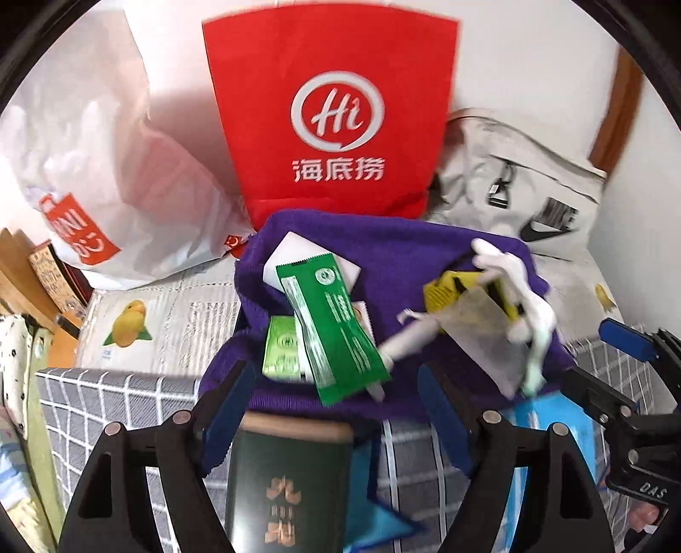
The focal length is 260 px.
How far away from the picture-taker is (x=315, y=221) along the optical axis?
0.302 m

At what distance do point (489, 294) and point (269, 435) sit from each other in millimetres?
248

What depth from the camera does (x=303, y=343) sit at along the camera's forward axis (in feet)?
0.689

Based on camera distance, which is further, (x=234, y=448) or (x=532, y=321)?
(x=532, y=321)

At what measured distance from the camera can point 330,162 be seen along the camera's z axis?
0.851ft

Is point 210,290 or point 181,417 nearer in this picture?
point 181,417

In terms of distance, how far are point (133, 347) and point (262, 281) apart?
0.599 ft

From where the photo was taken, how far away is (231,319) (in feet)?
0.846

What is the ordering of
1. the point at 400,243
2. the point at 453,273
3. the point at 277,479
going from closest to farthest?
the point at 277,479 < the point at 453,273 < the point at 400,243

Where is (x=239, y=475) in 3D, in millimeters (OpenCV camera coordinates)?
(-64, 124, 121)

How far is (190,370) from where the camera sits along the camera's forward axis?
220 millimetres

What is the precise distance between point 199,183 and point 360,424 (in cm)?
28.8

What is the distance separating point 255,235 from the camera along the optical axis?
11.81 inches

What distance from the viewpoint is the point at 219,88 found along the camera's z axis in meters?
0.179

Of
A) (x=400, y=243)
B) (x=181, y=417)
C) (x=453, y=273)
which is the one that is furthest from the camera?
(x=400, y=243)

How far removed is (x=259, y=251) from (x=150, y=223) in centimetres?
12.0

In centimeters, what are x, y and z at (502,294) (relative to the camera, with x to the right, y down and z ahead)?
(17.5, 1.7, 24.5)

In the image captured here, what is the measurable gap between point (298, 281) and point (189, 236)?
0.140 metres

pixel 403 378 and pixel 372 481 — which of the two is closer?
pixel 372 481

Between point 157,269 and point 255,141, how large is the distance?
178mm

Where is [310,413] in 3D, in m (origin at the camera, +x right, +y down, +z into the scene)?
(-0.021, 0.095, 0.164)

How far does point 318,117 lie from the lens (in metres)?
0.217

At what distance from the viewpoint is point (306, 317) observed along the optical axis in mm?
210
